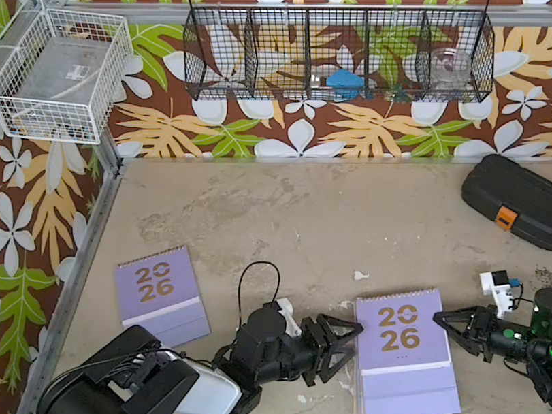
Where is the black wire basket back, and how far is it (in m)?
(251, 45), 0.988 m
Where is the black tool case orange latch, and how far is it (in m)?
(541, 212), 1.061 m
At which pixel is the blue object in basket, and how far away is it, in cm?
(347, 86), 95.6 cm
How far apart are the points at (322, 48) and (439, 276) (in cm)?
51.9
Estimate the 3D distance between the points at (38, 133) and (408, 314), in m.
0.69
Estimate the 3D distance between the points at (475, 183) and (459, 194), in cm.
5.6
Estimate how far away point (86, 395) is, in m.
0.48
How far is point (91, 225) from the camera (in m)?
1.17
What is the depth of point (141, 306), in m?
0.98
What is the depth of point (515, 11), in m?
0.96
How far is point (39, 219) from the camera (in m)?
0.97
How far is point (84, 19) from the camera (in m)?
0.93
